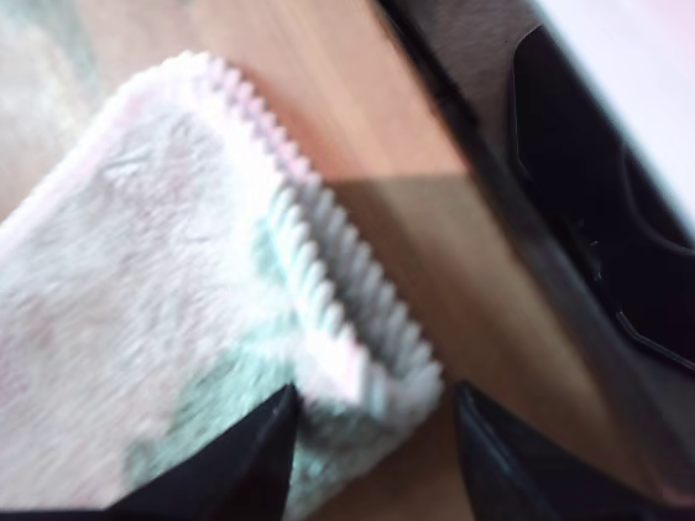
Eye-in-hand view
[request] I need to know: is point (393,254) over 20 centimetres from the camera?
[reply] nope
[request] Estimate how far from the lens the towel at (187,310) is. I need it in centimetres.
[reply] It's about 16.4 centimetres away.
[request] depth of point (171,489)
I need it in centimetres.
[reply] Somewhere near 8.5 centimetres.
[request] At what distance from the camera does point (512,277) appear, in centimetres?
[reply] The camera is 13.5 centimetres from point (512,277).
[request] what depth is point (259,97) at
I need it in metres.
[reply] 0.165 metres or so.
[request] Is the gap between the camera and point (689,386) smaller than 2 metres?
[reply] yep
